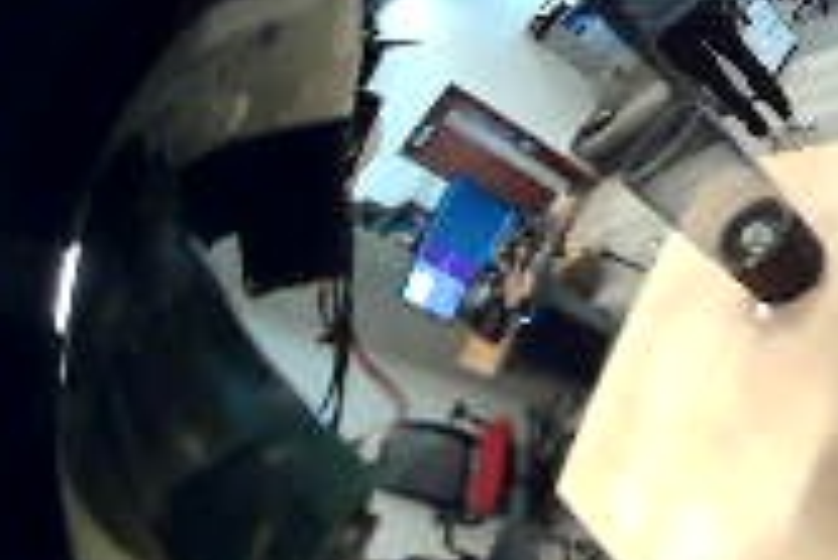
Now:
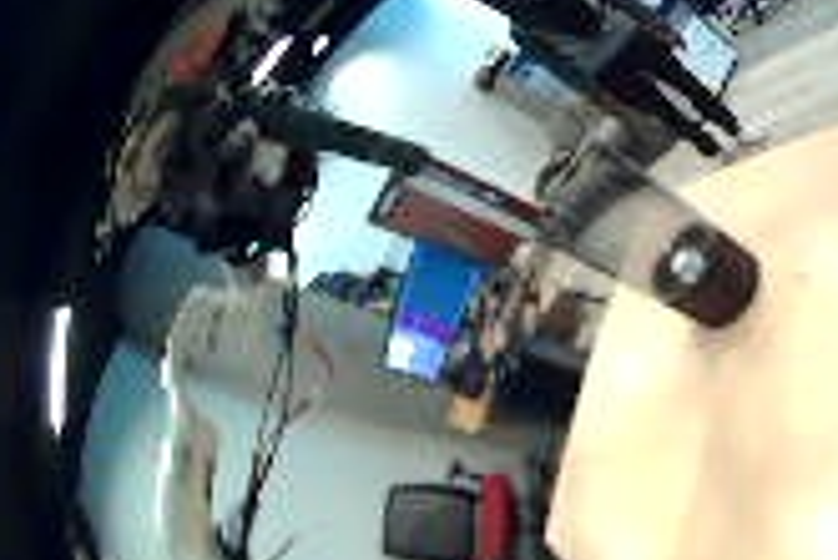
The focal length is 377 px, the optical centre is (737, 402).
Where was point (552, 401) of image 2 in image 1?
[571, 355]
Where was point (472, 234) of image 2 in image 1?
[504, 180]
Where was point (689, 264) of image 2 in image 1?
[759, 236]
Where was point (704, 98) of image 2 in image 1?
[760, 78]
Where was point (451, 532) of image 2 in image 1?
[447, 474]
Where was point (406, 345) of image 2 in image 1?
[425, 282]
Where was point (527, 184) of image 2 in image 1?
[565, 138]
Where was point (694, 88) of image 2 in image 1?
[751, 66]
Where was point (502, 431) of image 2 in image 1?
[514, 379]
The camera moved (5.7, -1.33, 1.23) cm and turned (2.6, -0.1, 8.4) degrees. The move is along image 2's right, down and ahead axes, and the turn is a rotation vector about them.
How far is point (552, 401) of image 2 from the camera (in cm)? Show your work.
In image 1: (571, 355)
Lens distortion: too large to triangulate
Estimated depth ≈ 227.5 cm
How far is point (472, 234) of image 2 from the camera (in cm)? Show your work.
In image 1: (504, 180)
Lens distortion: too large to triangulate
Estimated depth ≈ 291.8 cm
